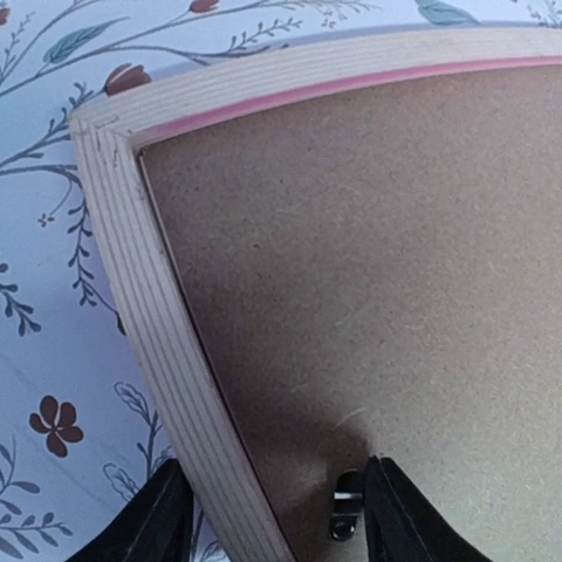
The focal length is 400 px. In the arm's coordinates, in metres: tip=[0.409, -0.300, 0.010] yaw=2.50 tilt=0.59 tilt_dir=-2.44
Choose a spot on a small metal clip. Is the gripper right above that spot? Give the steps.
Small metal clip: pixel (347, 509)
Where the gripper would land: (276, 473)
Error right in the image: about 0.018 m
Error up in the image: about -0.011 m
Image right, in the arm's axes = (cos(yaw), sin(yaw)) = (cos(2.50), sin(2.50)) = (-0.801, 0.598)
Image up, in the arm's axes = (-sin(yaw), cos(yaw)) = (-0.598, -0.801)
Move = error right * image right + error up * image up = 0.018 * (-0.801, 0.598) + (-0.011) * (-0.598, -0.801) = (-0.008, 0.020) m
Goal = tip + move = (0.409, -0.300) + (-0.008, 0.020) = (0.401, -0.280) m
Length of the move = sqrt((-0.008)^2 + 0.020^2) = 0.022 m
Lined up (within 0.02 m)? 0.022 >= 0.02, so no
